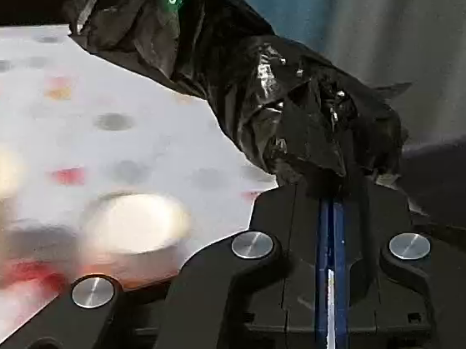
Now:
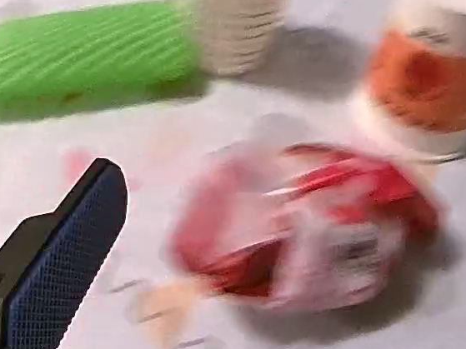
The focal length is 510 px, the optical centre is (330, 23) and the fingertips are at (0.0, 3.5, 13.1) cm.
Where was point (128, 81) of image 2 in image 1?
out of view
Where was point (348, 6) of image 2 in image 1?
[77, 200]
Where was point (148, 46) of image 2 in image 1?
out of view
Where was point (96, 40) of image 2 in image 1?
out of view
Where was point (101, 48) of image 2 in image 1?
out of view
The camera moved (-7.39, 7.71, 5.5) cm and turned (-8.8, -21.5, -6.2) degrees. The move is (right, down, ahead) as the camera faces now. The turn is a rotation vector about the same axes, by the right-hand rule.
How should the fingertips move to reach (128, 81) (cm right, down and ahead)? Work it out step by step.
In image 1: out of view, so can't triangulate
Depth ≈ 24.3 cm
Right of the camera ≈ -10.2 cm
Down from the camera ≈ 2.9 cm
From the fingertips = (right, down, depth) - fingertips = (-10.2, 2.9, 24.3) - (0.0, 3.5, 13.1) = (-10.2, -0.6, 11.2) cm
Between the fingers? no
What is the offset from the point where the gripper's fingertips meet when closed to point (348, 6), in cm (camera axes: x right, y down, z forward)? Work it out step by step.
In image 1: (77, 200)
Lens distortion: too large to triangulate
Depth ≈ 35.8 cm
Right of the camera = (x - centre x) × depth / focal length = (348 - 330) × 35.8 / 510 = 1.3 cm
Down from the camera = (y - centre y) × depth / focal length = (6 - 23) × 35.8 / 510 = -1.2 cm
From the fingertips = (right, down, depth) - fingertips = (1.3, -1.2, 35.8) - (0.0, 3.5, 13.1) = (1.3, -4.7, 22.7) cm
Between the fingers? no
